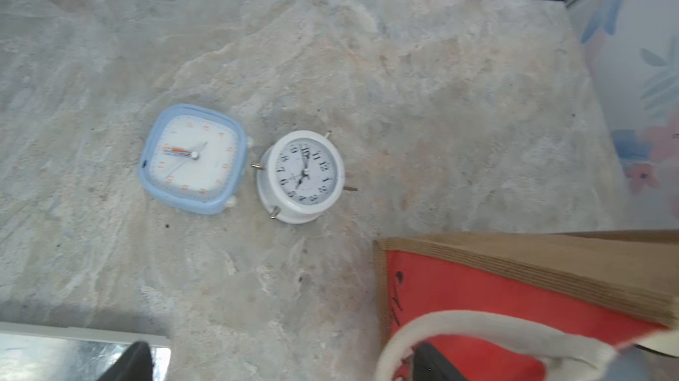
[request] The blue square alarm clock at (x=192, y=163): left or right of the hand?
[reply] Going by the photo, left.
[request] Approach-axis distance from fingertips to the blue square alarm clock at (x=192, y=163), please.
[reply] The blue square alarm clock at (x=192, y=163) is 219 millimetres ahead.
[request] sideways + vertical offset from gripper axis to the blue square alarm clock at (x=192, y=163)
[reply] The in-plane displacement from the gripper axis to the blue square alarm clock at (x=192, y=163) amounts to 92 millimetres left and 51 millimetres down.
